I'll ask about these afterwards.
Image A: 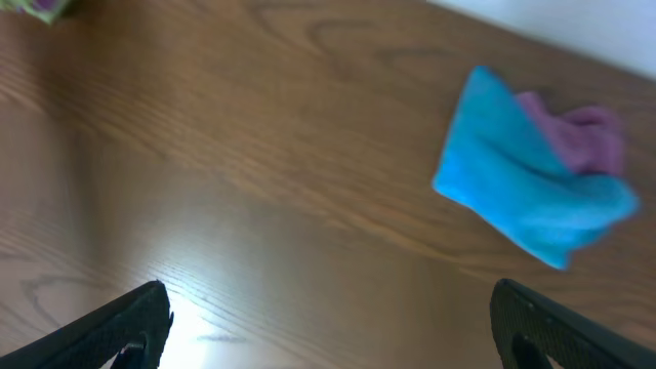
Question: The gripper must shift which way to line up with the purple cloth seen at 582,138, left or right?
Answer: Right.

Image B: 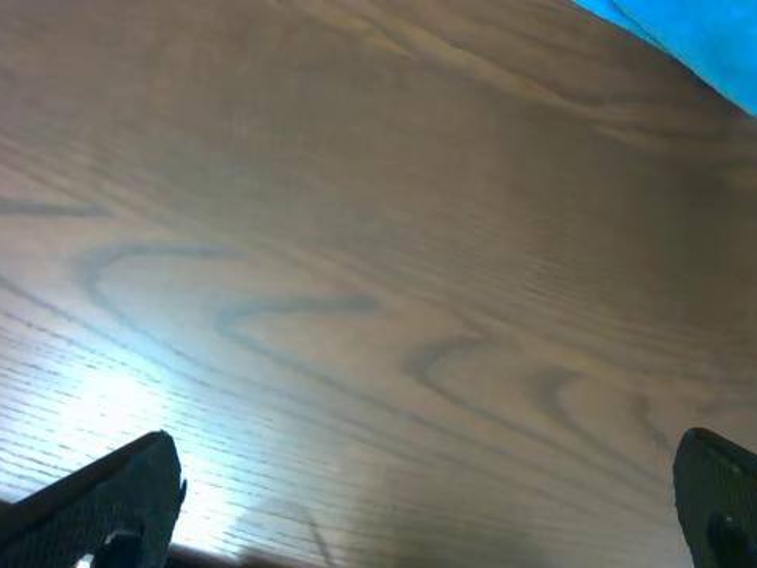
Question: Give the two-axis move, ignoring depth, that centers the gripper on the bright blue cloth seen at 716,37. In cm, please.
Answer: Right: 20.8 centimeters, up: 8.0 centimeters.

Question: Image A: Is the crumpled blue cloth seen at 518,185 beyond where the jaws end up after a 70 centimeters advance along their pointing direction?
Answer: No.

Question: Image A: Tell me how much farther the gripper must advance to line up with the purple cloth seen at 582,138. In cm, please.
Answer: 31.9 centimeters.

